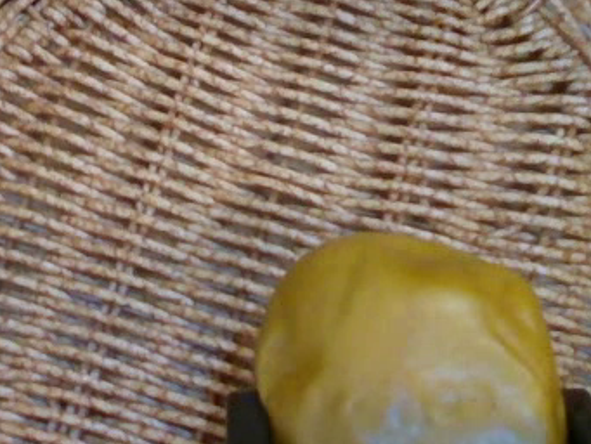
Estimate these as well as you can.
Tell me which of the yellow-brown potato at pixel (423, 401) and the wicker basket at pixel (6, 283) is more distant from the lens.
the wicker basket
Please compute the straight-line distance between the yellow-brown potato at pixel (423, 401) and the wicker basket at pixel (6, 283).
about 4.8 in
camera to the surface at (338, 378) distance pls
about 6.5 in
